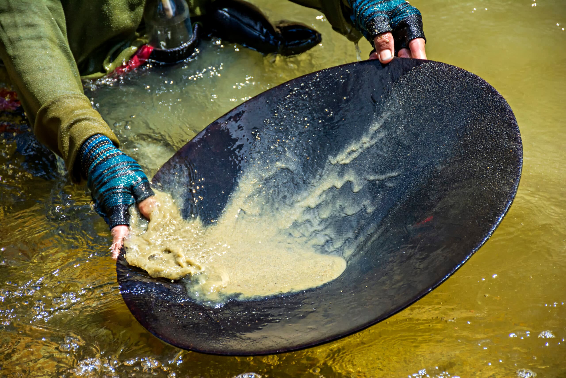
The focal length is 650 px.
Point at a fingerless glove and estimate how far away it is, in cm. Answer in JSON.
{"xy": [112, 179], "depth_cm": 90.1}
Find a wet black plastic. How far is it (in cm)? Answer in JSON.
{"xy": [405, 225], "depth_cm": 85.1}
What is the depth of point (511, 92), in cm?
123.4
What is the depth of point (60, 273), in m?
0.964
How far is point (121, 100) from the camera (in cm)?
121.6
